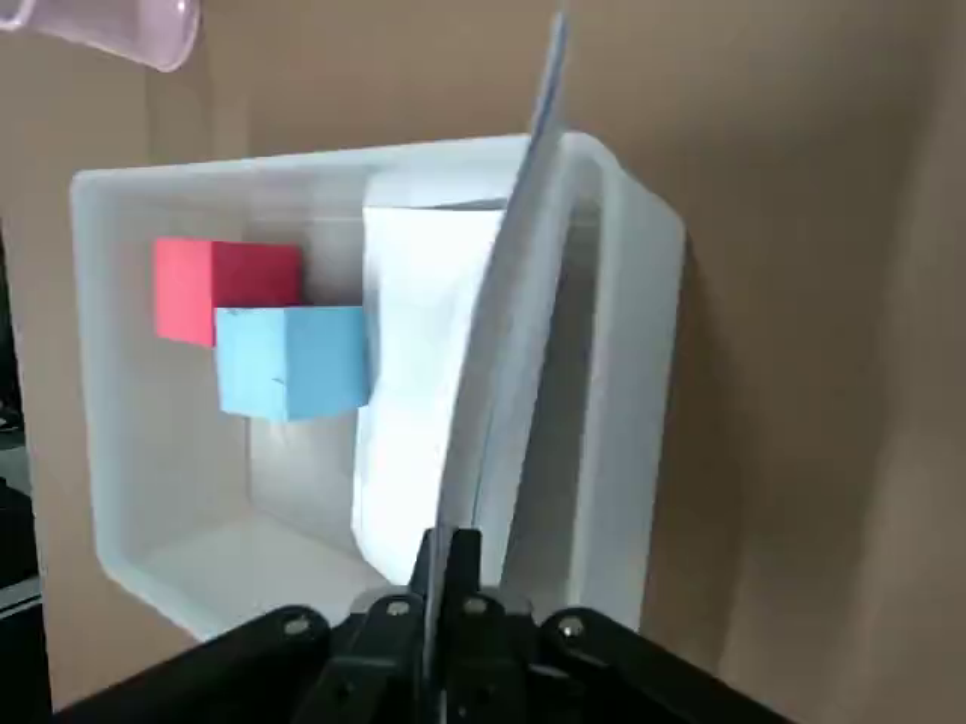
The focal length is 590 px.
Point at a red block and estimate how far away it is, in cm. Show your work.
Position in the image: (222, 287)
Endpoints: (157, 292), (302, 292)
Apparent size = 302 - 157 = 145 px
Real size ≈ 8.5 cm
Depth = focal length · real size / apparent size = 590 · 8.5 / 145 = 34.6 cm
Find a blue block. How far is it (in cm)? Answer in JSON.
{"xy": [295, 362], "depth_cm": 30.2}
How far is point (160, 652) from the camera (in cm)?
55.6
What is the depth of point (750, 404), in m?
0.23
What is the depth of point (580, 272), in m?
0.27
